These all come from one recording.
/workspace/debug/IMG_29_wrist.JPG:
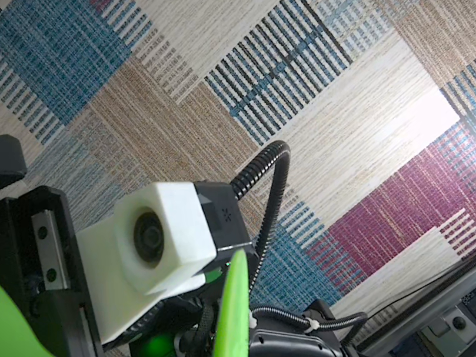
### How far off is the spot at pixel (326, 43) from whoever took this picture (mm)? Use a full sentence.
The spot at pixel (326, 43) has a depth from the camera of 701 mm.

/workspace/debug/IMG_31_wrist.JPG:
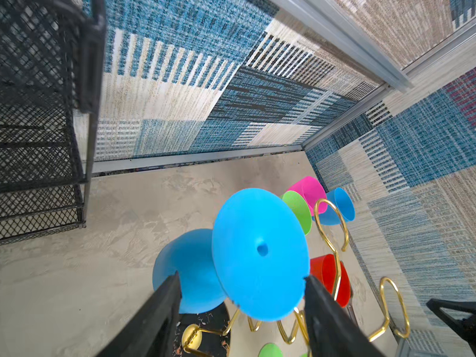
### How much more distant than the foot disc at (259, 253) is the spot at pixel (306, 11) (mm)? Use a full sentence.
The depth of the spot at pixel (306, 11) minus the depth of the foot disc at (259, 253) comes out to 84 mm.

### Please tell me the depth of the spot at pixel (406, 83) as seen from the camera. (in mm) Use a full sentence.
From the lens, the spot at pixel (406, 83) is about 517 mm away.

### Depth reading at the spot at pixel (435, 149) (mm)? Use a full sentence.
From the look of it, the spot at pixel (435, 149) is 579 mm from the camera.

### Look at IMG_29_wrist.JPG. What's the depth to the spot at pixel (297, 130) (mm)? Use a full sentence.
The spot at pixel (297, 130) is at a depth of 740 mm.

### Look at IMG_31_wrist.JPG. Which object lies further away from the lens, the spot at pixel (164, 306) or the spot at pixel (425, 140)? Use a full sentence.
Of the two, the spot at pixel (164, 306) and the spot at pixel (425, 140), the farther is the spot at pixel (425, 140).

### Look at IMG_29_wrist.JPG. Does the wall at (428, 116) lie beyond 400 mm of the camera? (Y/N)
Y.

